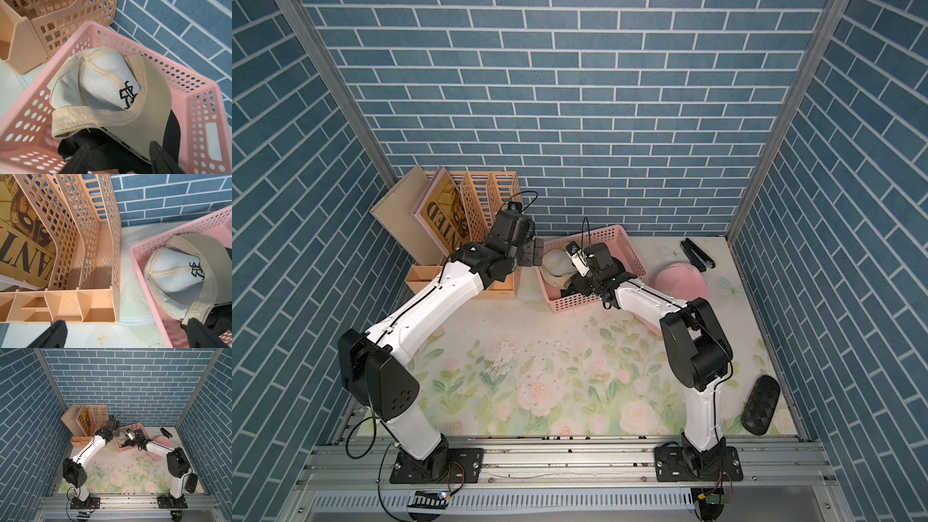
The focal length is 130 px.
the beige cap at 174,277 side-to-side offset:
12.0 cm right.
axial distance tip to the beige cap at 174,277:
18.7 cm.
